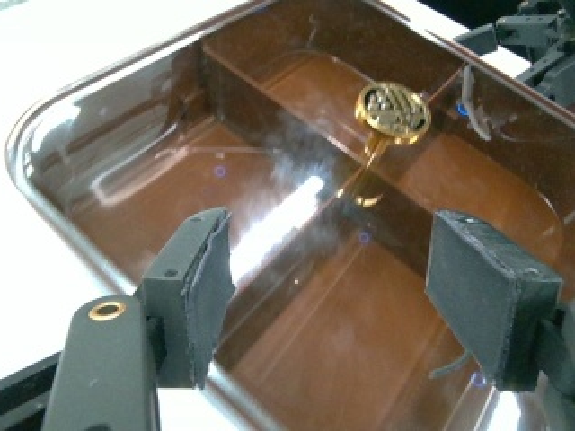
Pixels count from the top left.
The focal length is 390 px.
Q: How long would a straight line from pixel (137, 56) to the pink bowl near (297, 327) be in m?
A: Pink bowl not visible.
Q: Could you check which is nearer to the camera, pixel (331, 176) or the small round gold knob?
A: The small round gold knob.
